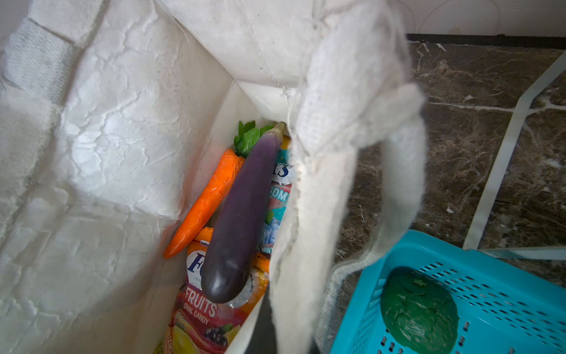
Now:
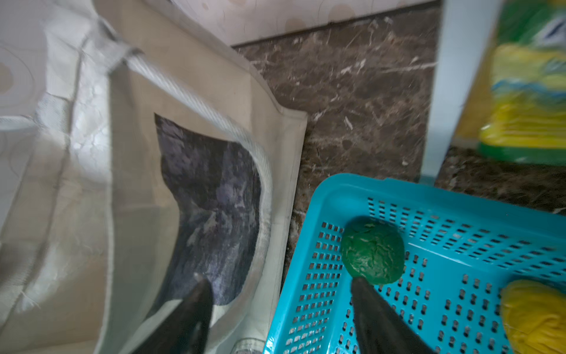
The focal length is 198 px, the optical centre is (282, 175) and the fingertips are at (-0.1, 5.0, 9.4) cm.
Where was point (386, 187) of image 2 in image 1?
[471, 261]
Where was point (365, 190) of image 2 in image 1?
[440, 257]
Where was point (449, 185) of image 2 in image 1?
[498, 246]
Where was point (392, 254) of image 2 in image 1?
[452, 326]
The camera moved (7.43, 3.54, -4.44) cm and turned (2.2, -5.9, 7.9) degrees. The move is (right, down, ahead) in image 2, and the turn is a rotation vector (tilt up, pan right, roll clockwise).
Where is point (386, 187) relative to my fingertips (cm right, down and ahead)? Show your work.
In image 1: (471, 261)
Lens distortion: small
Without the rotation = (471, 261) rotated by (-2.2, 5.9, -7.9) degrees = (531, 249)
Disparity in x = 531 - 386 = 145 px
Pixels from centre = 531 - 282 = 249 px
Depth = (focal length · move right - pixels from centre · move ahead) / disparity = (198 · 7.43 - 249 · (-4.44)) / 145 = (1471.14 - (-1105.56)) / 145 = 2576.7 / 145 = 17.8 cm
Right of the camera = (x - centre x) · depth / focal length = (386 - 282) · 17.8 / 198 = 9.3 cm
Down from the camera = (y - centre y) · depth / focal length = (187 - 175) · 17.8 / 198 = 1.1 cm
Offset = (right, down, depth) - fingertips = (9.3, 1.1, 17.8) - (-0.1, 5.0, 9.4) = (9.4, -3.9, 8.4) cm
Is that point where the fingertips would close? no
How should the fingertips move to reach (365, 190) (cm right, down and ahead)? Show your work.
In image 1: (440, 257)
Lens distortion: small
Without the rotation = (440, 257) rotated by (-2.2, 5.9, -7.9) degrees = (491, 248)
Disparity in x = 491 - 365 = 126 px
Pixels from centre = 491 - 282 = 209 px
Depth = (focal length · move right - pixels from centre · move ahead) / disparity = (198 · 7.43 - 209 · (-4.44)) / 126 = (1471.14 - (-927.96)) / 126 = 2399.1 / 126 = 19.0 cm
Right of the camera = (x - centre x) · depth / focal length = (365 - 282) · 19.0 / 198 = 8.0 cm
Down from the camera = (y - centre y) · depth / focal length = (190 - 175) · 19.0 / 198 = 1.4 cm
Offset = (right, down, depth) - fingertips = (8.0, 1.4, 19.0) - (-0.1, 5.0, 9.4) = (8.1, -3.6, 9.6) cm
Is that point where the fingertips would close? no
